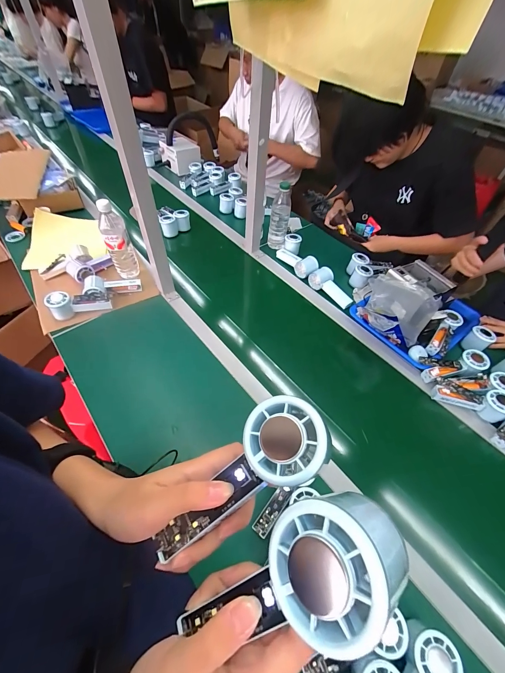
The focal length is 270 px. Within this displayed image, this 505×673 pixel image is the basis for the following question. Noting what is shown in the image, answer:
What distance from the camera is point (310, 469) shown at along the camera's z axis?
17.6cm

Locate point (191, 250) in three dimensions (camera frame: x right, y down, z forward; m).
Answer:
(-0.234, -0.328, 1.050)

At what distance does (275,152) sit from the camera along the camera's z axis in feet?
4.46

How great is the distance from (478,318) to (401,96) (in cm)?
70.7

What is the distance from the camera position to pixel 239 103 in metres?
1.51

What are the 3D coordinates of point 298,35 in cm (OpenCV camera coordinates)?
(6.5, -42.4, 38.6)

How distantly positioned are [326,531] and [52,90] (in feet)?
8.53

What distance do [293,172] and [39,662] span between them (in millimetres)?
1784

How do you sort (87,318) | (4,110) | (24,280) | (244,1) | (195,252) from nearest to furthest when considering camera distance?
(244,1), (87,318), (24,280), (195,252), (4,110)

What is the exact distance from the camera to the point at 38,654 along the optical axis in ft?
0.57

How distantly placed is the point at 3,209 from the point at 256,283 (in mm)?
1010

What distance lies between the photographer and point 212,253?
103.8 cm

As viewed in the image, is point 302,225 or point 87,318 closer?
point 87,318

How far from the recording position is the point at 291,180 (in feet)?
5.32

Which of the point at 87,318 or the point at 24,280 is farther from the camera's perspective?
the point at 24,280

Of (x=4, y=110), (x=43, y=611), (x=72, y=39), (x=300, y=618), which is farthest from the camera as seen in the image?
(x=72, y=39)

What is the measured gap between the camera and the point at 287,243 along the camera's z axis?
934mm

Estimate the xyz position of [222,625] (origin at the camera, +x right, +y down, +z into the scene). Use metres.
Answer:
(-0.016, 0.159, 0.151)

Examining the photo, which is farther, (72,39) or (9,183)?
(72,39)

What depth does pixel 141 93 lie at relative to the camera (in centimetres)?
163.0

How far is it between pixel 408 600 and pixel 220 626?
1.527ft

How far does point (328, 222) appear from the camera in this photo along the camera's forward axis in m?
1.08

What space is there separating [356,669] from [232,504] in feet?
1.26
